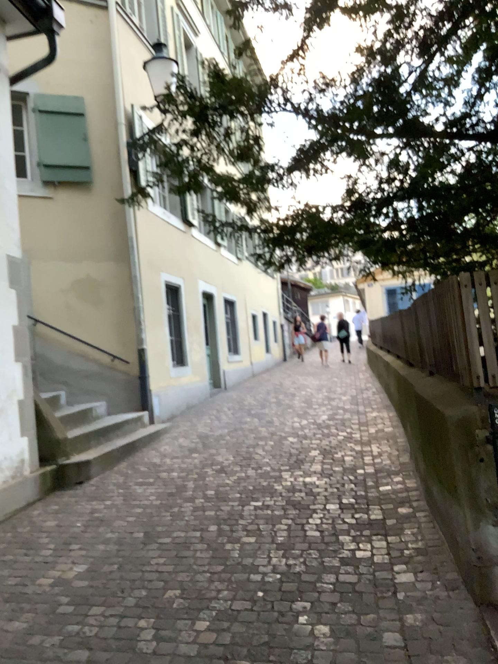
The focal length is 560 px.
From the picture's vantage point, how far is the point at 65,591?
3.09m

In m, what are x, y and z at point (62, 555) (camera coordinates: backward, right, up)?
(-3.55, -1.19, -1.47)

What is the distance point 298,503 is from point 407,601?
155cm

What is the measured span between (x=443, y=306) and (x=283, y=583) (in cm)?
173

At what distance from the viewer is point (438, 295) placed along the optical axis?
2980 millimetres

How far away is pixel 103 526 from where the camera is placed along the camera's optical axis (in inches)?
157

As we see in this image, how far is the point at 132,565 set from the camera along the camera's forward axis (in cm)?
335

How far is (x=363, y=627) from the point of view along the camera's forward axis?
8.33ft

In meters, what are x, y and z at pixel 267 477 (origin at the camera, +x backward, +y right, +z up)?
(-4.91, 0.17, -1.35)

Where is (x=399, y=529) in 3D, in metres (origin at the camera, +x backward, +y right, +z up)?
(-3.53, 0.96, -1.30)

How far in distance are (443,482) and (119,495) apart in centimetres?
278

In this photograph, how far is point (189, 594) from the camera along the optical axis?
2955 millimetres

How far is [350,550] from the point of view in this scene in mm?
3330

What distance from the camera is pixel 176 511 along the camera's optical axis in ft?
13.8

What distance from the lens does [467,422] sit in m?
2.68
